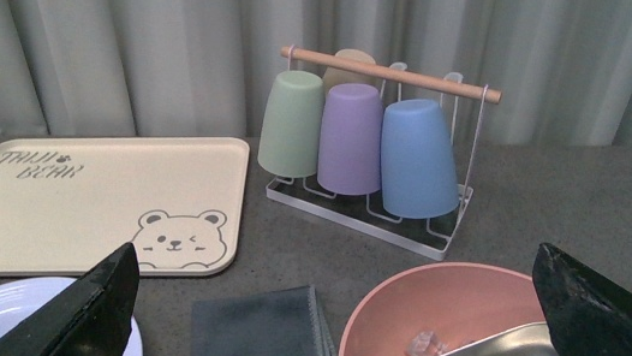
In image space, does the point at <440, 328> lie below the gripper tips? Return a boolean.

True.

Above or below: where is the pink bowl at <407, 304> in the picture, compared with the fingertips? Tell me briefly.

The pink bowl at <407, 304> appears below the fingertips in the picture.

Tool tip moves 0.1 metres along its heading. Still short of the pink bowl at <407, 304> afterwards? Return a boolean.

True

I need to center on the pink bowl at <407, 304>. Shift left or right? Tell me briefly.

Going by the photo, right.

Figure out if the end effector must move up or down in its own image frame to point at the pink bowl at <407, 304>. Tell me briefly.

Should be down.

